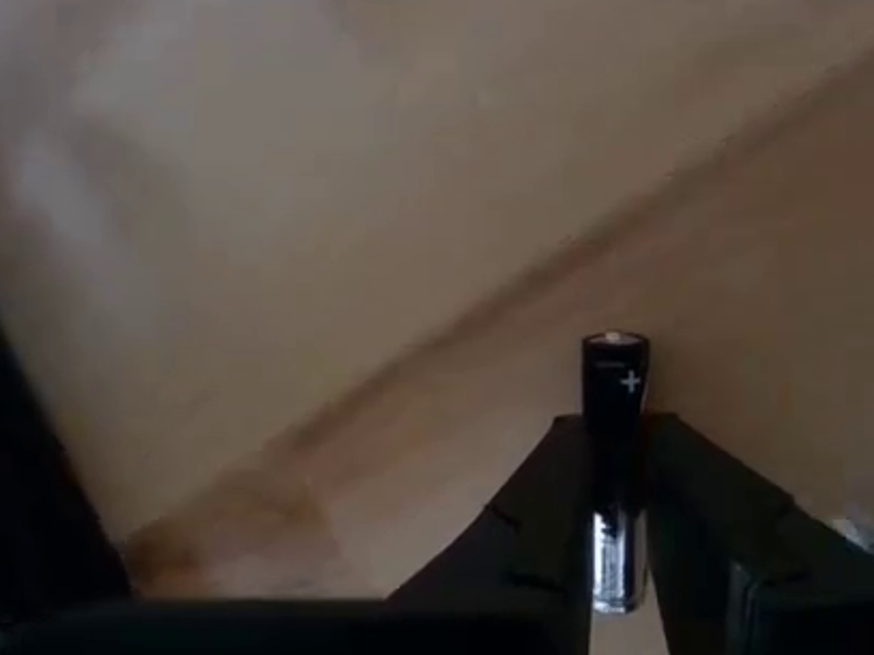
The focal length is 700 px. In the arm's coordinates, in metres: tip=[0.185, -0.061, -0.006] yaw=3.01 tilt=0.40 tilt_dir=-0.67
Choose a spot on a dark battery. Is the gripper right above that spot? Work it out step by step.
Dark battery: at (615, 374)
Where the gripper would land: (614, 439)
Offset right in the picture ~ 0.002 m
Offset up in the picture ~ 0.013 m
Picture right, in the arm's axes = (cos(yaw), sin(yaw)) = (cos(3.01), sin(3.01)) = (-0.991, 0.131)
Picture up, in the arm's axes = (-sin(yaw), cos(yaw)) = (-0.131, -0.991)
Move = offset right * picture right + offset up * picture up = 0.002 * (-0.991, 0.131) + 0.013 * (-0.131, -0.991) = (-0.004, -0.013) m
Target = tip + move = (0.185, -0.061) + (-0.004, -0.013) = (0.181, -0.074) m
Distance to move = sqrt((-0.004)**2 + (-0.013)**2) = 0.014 m
Lined up (within 0.02 m)? 0.014 < 0.02, so yes
